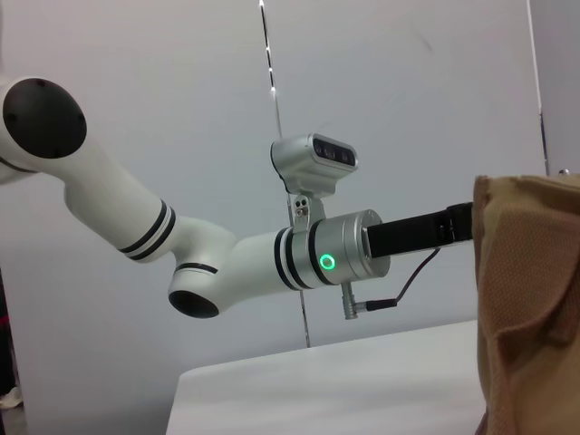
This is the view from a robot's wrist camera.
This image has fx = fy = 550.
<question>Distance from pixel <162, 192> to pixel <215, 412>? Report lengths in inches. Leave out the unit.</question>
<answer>12.6</answer>
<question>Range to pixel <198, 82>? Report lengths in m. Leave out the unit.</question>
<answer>0.800</answer>
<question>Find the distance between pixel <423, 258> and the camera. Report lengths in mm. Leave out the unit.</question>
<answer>876</answer>
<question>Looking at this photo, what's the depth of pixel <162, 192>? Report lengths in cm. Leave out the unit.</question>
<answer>80.1</answer>
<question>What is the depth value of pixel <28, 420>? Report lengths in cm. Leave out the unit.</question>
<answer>79.3</answer>
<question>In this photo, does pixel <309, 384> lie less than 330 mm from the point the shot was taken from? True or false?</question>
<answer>False</answer>
